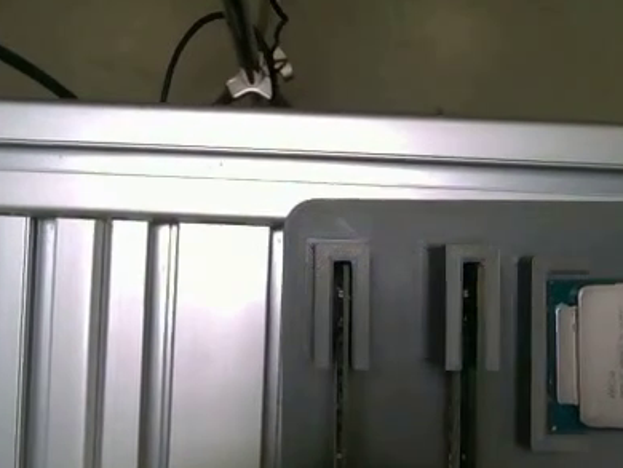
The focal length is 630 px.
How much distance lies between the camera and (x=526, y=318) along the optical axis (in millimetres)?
194

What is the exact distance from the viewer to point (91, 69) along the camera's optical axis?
3.503 ft

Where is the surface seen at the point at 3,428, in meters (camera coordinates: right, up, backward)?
(-0.100, -0.063, -0.195)

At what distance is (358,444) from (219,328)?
0.188 ft

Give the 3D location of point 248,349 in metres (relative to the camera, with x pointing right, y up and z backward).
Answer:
(-0.021, -0.037, -0.201)

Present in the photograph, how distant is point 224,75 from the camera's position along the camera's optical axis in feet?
3.493

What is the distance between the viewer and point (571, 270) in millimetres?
194

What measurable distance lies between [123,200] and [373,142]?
84mm

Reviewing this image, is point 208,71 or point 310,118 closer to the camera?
point 310,118

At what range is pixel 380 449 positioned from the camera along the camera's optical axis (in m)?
0.195

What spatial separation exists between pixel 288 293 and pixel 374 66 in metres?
0.947

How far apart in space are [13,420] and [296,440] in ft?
0.301

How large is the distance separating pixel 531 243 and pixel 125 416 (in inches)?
5.52

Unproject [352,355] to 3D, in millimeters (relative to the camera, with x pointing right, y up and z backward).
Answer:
(12, -36, -185)

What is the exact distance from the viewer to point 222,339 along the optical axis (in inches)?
7.92

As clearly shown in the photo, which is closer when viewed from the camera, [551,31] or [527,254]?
[527,254]

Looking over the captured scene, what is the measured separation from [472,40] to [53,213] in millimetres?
1021

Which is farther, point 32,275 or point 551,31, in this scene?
point 551,31

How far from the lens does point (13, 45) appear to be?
1067 mm

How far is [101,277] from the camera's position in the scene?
201mm

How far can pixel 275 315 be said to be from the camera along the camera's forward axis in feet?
0.665
